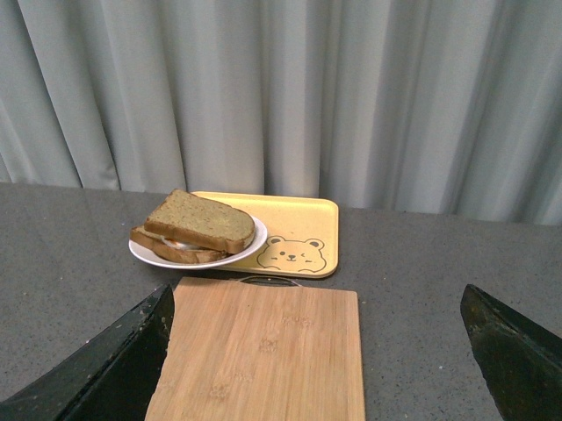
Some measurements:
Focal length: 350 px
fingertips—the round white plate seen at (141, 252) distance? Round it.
About 43 cm from the round white plate seen at (141, 252).
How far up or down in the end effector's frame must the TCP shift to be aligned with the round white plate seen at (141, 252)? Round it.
The TCP, moving up or down in the tool frame to center on the round white plate seen at (141, 252), needs to go 22 cm down.
